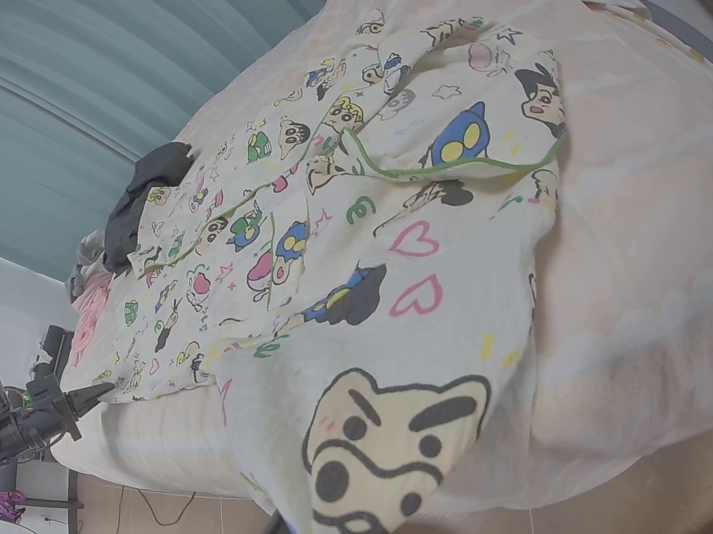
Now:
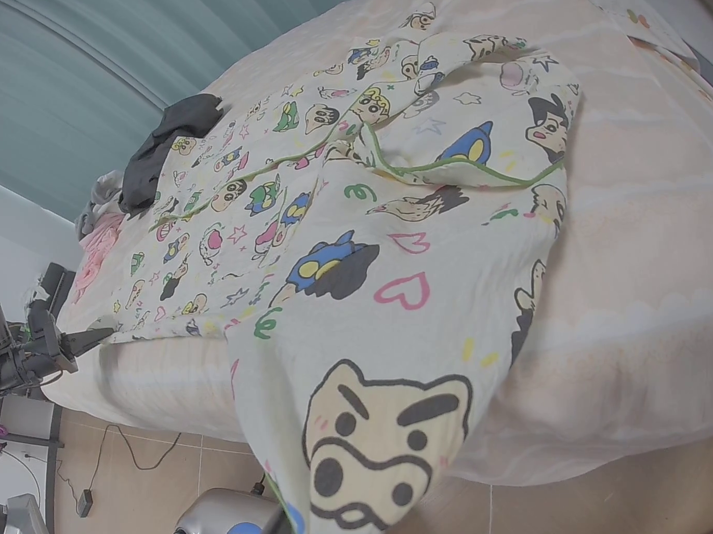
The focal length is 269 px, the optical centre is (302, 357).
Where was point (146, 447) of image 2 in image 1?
[165, 501]
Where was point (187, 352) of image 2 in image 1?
[185, 415]
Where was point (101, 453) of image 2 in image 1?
[120, 511]
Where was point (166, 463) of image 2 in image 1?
[186, 516]
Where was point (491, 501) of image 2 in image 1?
[531, 512]
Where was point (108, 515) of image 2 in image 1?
out of view
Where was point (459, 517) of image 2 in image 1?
out of view
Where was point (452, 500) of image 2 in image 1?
[490, 518]
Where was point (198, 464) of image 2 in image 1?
[219, 515]
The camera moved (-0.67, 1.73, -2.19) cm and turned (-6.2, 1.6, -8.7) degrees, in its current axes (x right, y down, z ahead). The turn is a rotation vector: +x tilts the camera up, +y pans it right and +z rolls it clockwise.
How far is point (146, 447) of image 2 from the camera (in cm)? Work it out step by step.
Same point in image 1: (165, 501)
Lens distortion: too large to triangulate
Depth ≈ 101.7 cm
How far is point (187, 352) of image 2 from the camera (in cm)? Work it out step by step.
Same point in image 1: (185, 415)
Lens distortion: too large to triangulate
Depth ≈ 24.8 cm
